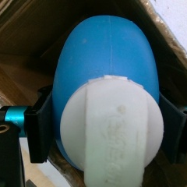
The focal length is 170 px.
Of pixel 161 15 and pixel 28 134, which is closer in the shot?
pixel 28 134

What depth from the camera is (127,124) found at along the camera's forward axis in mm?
55

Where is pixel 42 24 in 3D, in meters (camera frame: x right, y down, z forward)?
(-0.048, -0.065, 0.157)

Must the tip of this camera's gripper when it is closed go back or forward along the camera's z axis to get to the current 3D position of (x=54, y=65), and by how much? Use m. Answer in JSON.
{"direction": "forward", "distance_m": 0.145}

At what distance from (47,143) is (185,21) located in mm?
256

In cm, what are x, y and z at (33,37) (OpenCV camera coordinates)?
(-6.0, -5.6, 16.6)

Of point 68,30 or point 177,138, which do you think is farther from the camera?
point 68,30

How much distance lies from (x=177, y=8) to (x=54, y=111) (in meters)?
0.24

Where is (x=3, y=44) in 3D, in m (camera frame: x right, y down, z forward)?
(-0.070, -0.038, 0.128)

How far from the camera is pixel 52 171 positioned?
0.29 metres

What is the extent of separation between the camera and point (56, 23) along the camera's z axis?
187 mm

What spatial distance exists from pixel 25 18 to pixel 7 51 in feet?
0.14

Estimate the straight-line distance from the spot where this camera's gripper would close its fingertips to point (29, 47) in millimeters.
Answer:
117

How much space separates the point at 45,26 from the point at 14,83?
77 millimetres

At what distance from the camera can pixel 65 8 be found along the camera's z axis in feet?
0.56

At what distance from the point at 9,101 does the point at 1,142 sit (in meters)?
0.03

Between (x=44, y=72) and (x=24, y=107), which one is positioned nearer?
(x=24, y=107)

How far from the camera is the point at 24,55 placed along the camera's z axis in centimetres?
19.2

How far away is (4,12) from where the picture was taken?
9.2 cm

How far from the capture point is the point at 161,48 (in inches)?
3.40

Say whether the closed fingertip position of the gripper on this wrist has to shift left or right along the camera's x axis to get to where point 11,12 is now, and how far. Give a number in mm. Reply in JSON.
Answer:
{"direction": "left", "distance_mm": 54}

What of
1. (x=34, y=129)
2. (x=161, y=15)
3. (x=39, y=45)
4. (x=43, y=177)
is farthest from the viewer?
(x=43, y=177)

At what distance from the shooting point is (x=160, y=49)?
0.09m

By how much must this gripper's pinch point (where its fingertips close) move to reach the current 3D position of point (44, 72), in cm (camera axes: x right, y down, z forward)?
(-6.8, -3.4, 10.0)

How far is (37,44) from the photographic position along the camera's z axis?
0.656 ft

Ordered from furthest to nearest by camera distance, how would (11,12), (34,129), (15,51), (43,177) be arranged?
(43,177) → (15,51) → (11,12) → (34,129)

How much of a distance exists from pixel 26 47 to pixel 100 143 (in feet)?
0.51
